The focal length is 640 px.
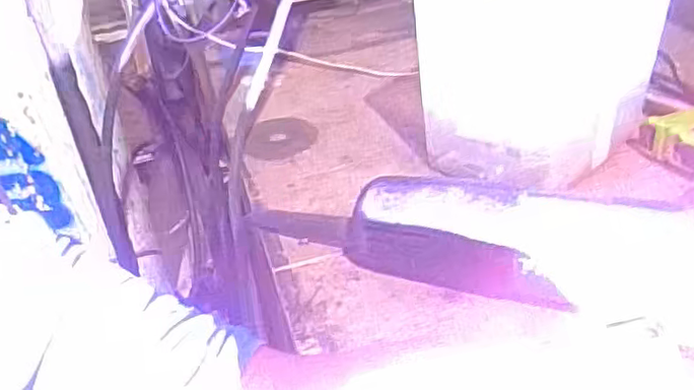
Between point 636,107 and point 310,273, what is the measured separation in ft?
0.967

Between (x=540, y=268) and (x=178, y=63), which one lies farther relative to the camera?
(x=178, y=63)

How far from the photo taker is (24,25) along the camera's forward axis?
69.1cm

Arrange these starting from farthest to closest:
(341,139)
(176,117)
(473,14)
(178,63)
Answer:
(176,117), (178,63), (341,139), (473,14)

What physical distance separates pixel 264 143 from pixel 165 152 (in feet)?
1.920

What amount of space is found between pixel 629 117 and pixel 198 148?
0.602 m

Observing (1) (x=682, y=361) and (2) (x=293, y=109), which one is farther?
(2) (x=293, y=109)

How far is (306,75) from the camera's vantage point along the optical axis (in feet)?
2.259

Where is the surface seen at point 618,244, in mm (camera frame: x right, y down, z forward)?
(151, 27, 358)

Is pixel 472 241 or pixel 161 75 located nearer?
pixel 472 241

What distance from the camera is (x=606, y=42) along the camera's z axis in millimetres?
499

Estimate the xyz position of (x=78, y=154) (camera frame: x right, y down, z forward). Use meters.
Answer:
(-0.331, -0.049, 0.785)

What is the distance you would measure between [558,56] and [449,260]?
0.718ft

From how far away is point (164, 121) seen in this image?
1054mm

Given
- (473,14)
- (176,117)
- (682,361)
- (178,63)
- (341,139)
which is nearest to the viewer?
(682,361)

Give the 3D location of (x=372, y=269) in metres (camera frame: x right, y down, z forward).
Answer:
(0.017, 0.050, 0.427)

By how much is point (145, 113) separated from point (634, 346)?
860 millimetres

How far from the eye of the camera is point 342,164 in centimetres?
54.0

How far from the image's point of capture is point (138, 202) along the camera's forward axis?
0.920m

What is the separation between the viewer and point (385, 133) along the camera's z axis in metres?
0.572

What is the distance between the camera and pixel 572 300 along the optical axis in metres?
0.367

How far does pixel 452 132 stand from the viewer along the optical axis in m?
0.496

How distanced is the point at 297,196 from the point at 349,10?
38.6 centimetres
